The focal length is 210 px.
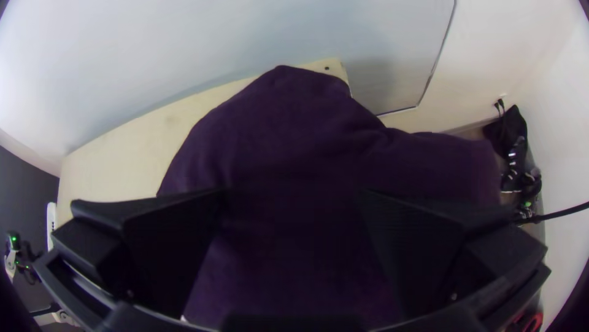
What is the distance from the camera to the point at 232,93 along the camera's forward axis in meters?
0.33

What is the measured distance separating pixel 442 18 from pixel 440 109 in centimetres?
45.7

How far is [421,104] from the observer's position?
618 mm

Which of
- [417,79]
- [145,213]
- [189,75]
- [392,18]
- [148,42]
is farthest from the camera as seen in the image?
[417,79]

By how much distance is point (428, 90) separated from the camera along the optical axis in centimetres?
54.3

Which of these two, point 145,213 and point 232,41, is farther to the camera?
point 232,41

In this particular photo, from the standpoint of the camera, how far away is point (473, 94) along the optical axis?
22.91 inches

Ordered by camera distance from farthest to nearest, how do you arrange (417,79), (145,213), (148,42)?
1. (417,79)
2. (148,42)
3. (145,213)

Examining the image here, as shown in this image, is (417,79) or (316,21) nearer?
(316,21)

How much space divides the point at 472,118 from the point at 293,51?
3.304 ft

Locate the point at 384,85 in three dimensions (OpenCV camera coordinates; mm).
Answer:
(236, -146, 510)

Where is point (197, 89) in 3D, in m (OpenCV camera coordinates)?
(-0.219, -0.115, 0.428)

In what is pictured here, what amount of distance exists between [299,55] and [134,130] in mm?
397

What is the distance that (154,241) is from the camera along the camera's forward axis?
5.1 cm

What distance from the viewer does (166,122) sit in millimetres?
345

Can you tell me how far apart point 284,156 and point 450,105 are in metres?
0.82

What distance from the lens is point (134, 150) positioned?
13.64 inches

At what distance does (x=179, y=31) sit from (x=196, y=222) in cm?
34.6

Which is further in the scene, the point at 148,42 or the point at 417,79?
the point at 417,79

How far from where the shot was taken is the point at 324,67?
0.30 meters

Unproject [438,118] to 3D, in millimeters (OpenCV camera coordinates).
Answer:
(605, -95, 739)

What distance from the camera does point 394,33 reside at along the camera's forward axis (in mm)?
352

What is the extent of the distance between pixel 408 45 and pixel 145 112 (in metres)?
0.67
